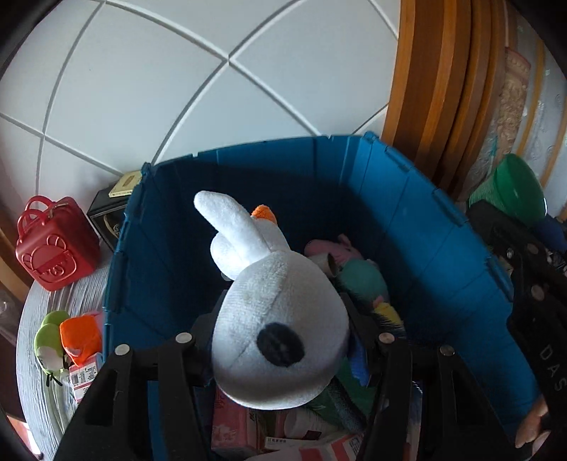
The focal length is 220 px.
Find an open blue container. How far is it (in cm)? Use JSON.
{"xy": [418, 220], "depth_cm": 27.3}
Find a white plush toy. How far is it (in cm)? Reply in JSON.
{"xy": [279, 326], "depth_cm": 7.1}
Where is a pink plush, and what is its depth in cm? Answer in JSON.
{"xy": [337, 250], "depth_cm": 39.4}
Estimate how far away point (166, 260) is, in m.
0.27
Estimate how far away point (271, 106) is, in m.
0.48
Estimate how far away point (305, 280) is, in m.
0.09
